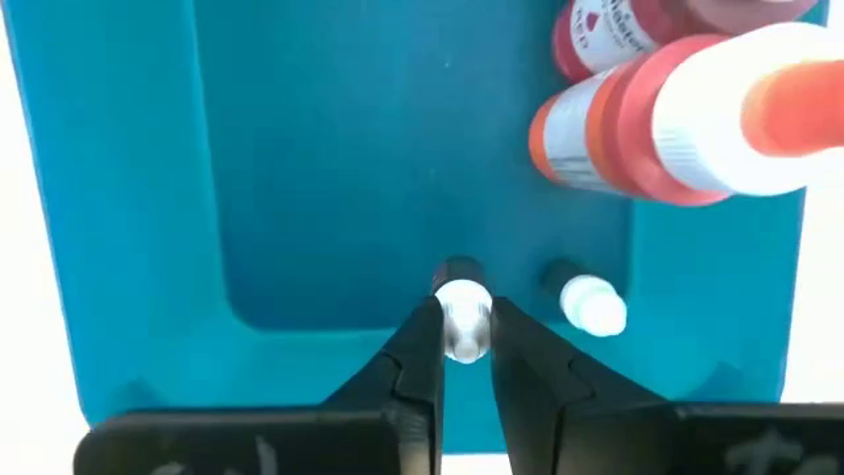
Q: Find the distance between the small bottle located at 594,305 and the camera.
Options: 0.419m | 0.134m | 0.196m | 0.287m
A: 0.134m
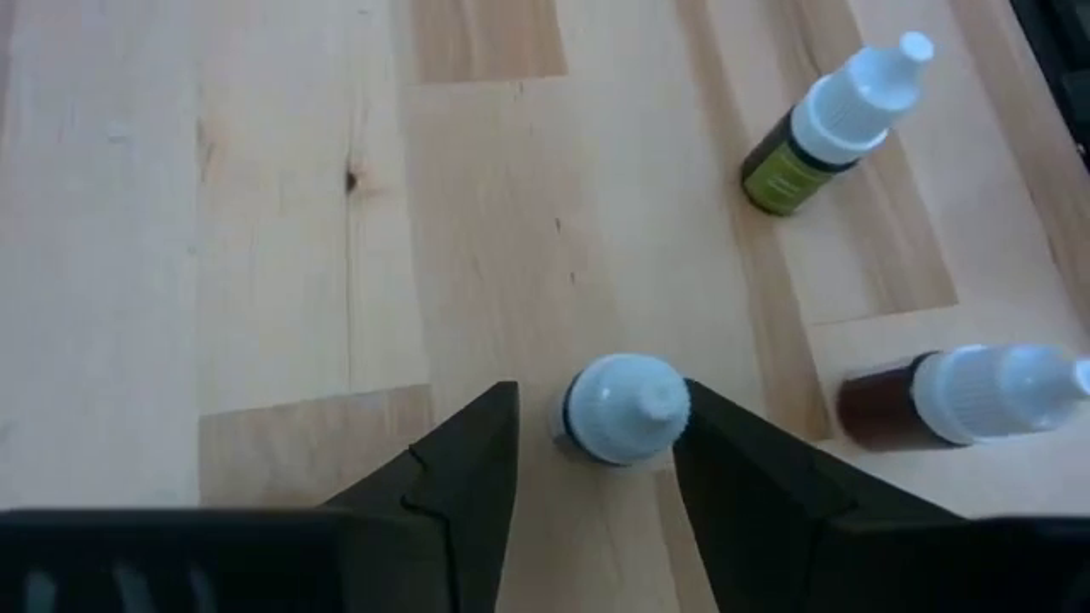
Q: Find the distance between the bottle located at 830,130 and the camera.
Options: 0.109m | 0.052m
A: 0.109m
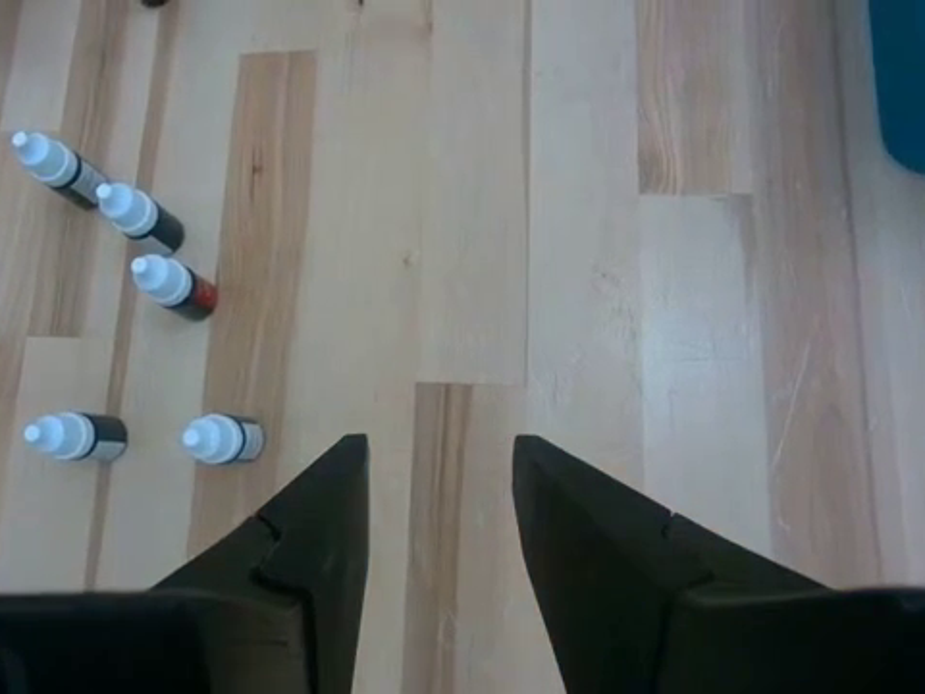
Q: Find the distance between the small bottle located at 222,440 and the camera.
Options: 1.088m | 0.639m | 0.375m | 0.220m
A: 0.220m
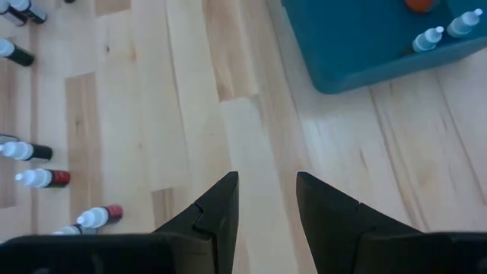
Q: Find the distance between the tiny bottle located at 12,52 and the camera.
Options: 0.127m | 0.607m | 0.058m | 0.277m
A: 0.277m
